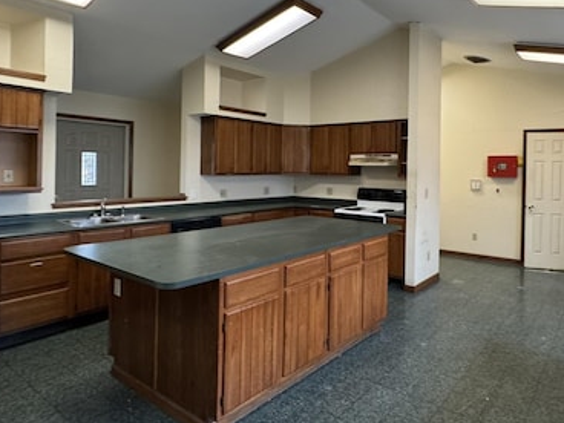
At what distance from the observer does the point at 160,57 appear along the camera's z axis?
4.82m

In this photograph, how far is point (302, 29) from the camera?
4.70 meters

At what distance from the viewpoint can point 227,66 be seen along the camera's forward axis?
5.20 m

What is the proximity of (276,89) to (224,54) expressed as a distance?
3.68 feet

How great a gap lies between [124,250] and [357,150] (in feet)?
11.9

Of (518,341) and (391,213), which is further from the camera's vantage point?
(391,213)

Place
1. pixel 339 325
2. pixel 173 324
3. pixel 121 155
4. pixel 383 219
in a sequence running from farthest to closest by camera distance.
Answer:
pixel 121 155, pixel 383 219, pixel 339 325, pixel 173 324

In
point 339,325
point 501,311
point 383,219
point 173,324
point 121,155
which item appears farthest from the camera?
point 121,155

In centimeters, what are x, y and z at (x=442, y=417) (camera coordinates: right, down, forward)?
(96, 119, 237)

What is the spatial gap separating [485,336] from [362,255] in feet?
4.25

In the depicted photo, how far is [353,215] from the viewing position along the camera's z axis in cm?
510

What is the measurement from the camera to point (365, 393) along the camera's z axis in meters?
2.68

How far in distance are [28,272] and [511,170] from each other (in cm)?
579

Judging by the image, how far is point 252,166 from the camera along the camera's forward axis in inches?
222

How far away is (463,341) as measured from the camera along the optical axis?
131 inches

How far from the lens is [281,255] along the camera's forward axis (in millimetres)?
2561

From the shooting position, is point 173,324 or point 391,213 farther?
point 391,213

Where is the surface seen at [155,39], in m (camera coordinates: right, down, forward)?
(-1.31, -1.87, 4.42)

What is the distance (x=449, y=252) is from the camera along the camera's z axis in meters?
6.42

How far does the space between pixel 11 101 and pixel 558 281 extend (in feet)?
20.3

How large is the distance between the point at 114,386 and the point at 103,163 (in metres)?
3.64

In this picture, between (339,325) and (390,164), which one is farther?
(390,164)

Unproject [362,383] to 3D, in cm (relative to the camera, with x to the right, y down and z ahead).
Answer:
(57, 114, 279)
